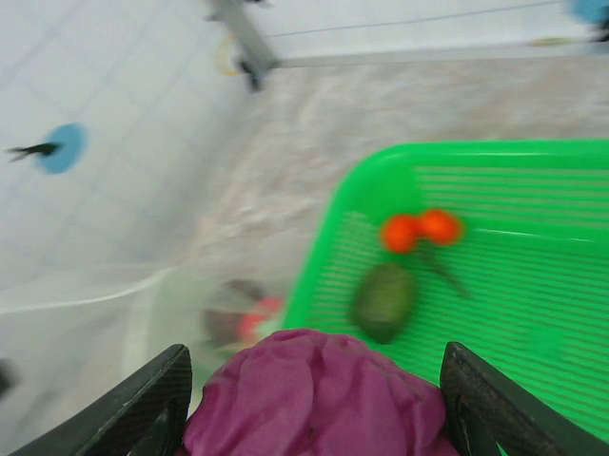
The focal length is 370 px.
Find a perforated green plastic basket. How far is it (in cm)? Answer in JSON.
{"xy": [529, 261], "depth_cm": 33.5}
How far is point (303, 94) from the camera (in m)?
0.64
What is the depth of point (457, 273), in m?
0.36
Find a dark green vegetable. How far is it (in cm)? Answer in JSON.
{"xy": [383, 301], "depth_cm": 32.9}
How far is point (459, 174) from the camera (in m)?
0.33
